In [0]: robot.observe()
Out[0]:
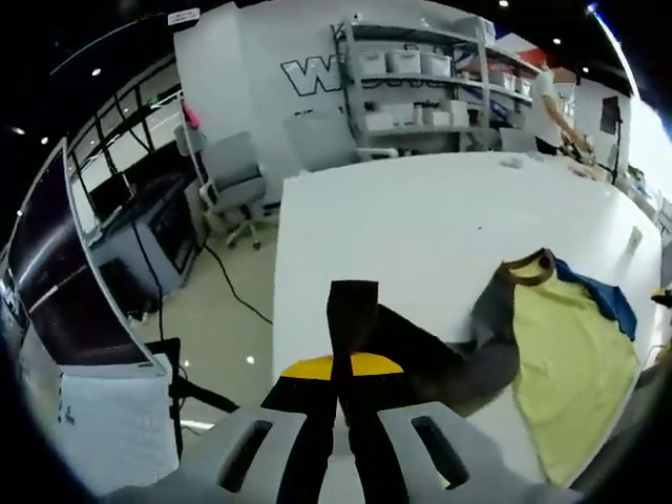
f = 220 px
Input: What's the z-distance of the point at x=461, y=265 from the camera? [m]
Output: 0.39
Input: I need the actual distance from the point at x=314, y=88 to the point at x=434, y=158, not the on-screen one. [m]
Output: 1.84
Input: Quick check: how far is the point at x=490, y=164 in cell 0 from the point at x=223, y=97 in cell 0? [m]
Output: 2.30
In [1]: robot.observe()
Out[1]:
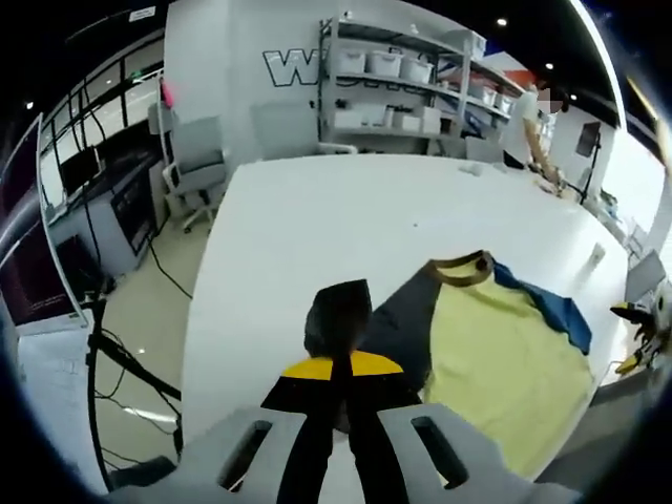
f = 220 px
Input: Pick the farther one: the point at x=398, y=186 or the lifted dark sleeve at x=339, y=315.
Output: point at x=398, y=186
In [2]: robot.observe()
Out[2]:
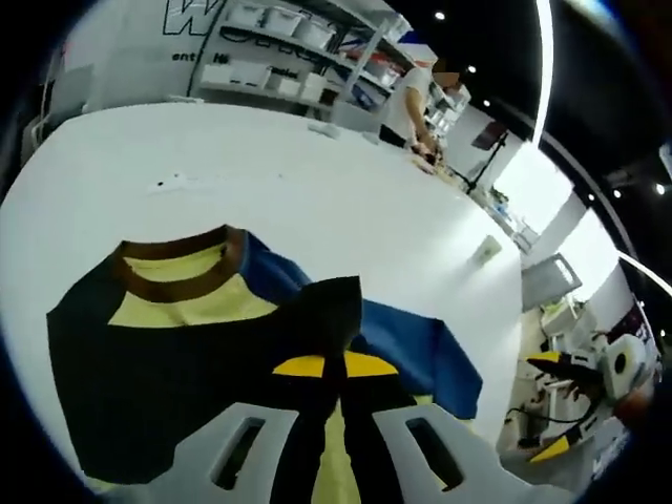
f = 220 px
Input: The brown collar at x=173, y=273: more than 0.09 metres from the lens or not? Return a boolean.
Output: True
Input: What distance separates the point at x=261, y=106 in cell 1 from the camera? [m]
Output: 1.07
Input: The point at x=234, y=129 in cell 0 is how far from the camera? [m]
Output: 1.80
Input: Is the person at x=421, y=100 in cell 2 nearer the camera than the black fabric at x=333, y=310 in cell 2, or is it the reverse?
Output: black fabric
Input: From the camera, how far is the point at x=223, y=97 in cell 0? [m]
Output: 1.58
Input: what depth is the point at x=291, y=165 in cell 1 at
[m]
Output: 0.83
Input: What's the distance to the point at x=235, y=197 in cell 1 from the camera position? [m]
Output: 0.61
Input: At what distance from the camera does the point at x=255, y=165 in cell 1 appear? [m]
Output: 0.84
